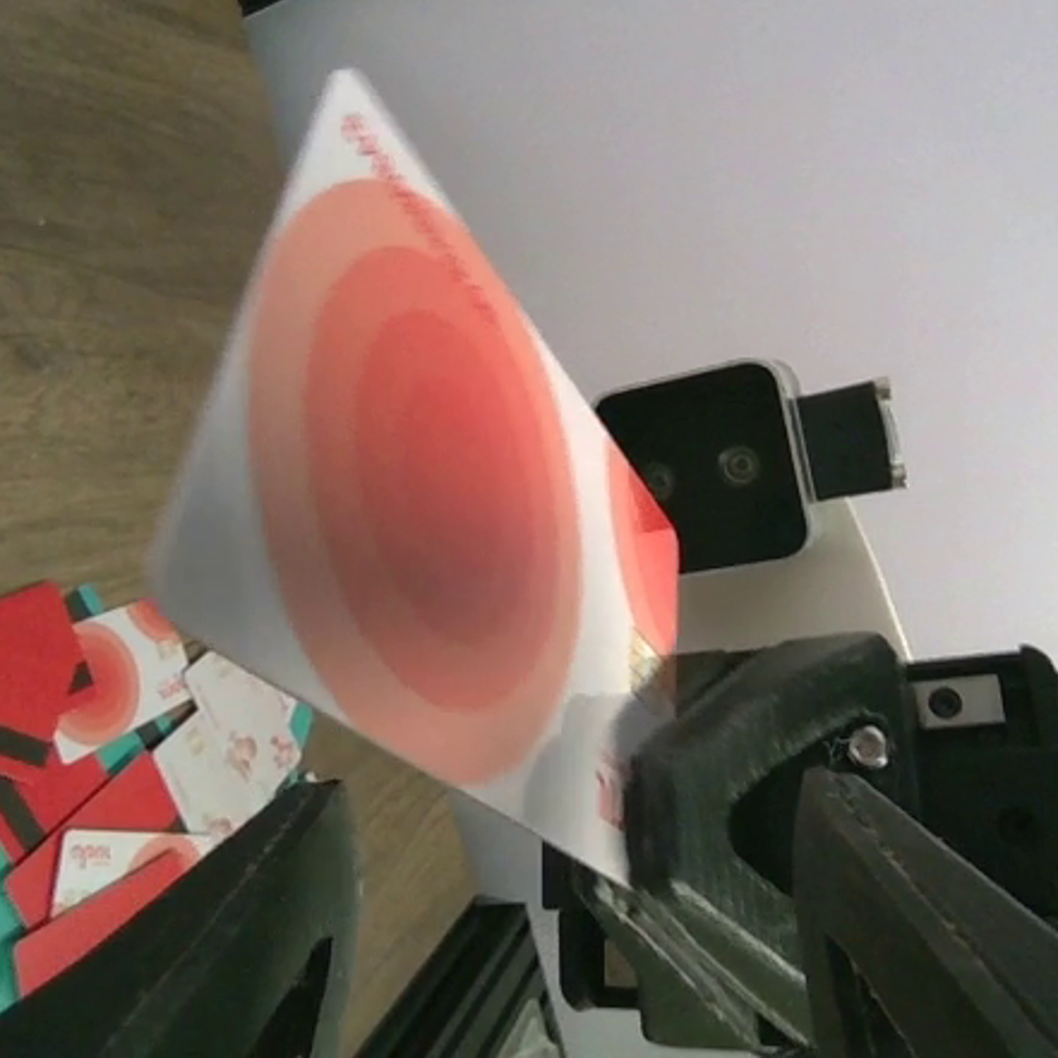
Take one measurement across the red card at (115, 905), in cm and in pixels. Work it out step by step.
Physical size ≈ 8.2 cm
Edge pixels: (17, 972), (182, 861)
Size in pixels = √((182 − 17)² + (972 − 861)²) = 199 px
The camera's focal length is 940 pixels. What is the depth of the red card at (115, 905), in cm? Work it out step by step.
Distance from the camera = focal length × physical size / size in pixels = 940 × 8.2 / 199 = 38.7 cm
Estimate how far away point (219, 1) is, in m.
0.62
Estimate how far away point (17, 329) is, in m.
0.42
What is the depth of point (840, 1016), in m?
0.08
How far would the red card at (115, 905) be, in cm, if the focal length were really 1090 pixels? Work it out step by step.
Distance from the camera = focal length × physical size / size in pixels = 1090 × 8.2 / 199 = 44.9 cm
